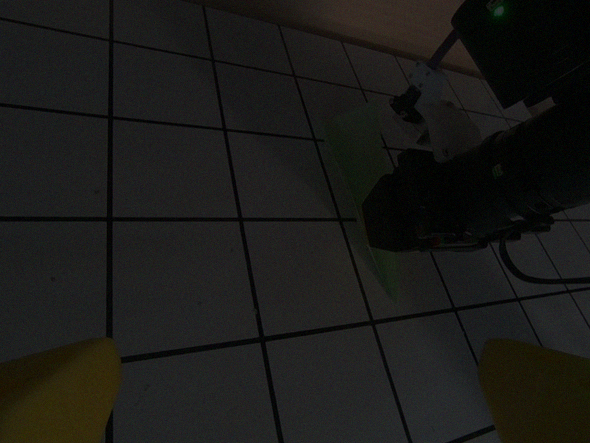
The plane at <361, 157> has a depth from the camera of 37.5 cm.
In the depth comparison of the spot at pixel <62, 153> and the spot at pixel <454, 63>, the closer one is the spot at pixel <62, 153>.
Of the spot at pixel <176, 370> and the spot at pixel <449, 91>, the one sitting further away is the spot at pixel <449, 91>.
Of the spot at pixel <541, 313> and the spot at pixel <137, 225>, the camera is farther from the spot at pixel <541, 313>.
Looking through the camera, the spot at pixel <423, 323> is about 32.9 cm away.
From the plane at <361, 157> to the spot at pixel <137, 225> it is 22.5 cm.
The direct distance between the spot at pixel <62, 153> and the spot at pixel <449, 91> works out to 54.9 cm.
